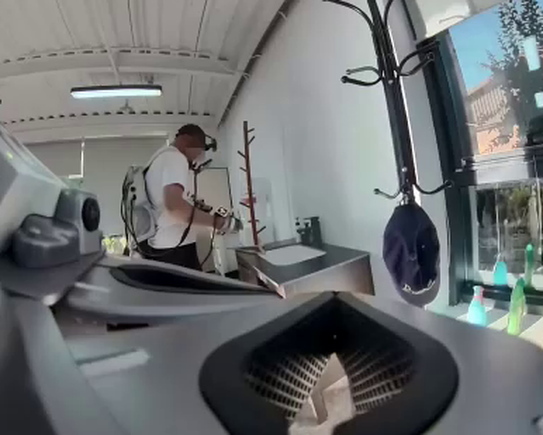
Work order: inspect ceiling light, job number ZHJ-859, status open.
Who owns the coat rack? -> Can't tell from the photo.
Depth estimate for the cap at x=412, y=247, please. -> The camera is 34.9 cm from the cap at x=412, y=247.
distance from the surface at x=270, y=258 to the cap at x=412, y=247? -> I'd say 86.8 cm.
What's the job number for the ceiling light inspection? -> The job number is ZHJ-859.
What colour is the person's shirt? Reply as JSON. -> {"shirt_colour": "white"}
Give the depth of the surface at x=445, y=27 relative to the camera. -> It's 48.7 cm away.
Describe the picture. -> A person wearing a backpack and head-mounted gear stands near a wooden peg stand in a white-walled room, with a black coat rack and colourful bottles by a window, seen past grey robot or gripper parts.
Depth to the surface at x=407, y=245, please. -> Close to 35.3 cm.
